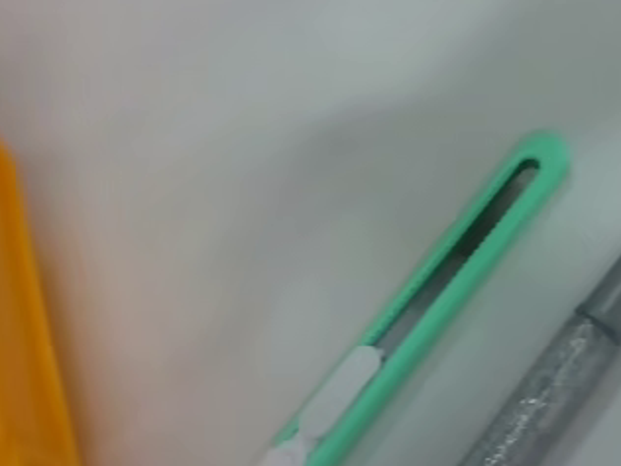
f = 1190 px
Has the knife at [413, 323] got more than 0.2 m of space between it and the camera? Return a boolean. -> true
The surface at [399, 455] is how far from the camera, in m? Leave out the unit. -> 0.314
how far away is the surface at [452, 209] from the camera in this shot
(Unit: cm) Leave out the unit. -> 34.2
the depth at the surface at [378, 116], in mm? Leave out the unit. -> 365
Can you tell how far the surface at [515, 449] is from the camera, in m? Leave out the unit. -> 0.294
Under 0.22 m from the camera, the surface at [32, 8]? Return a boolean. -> false
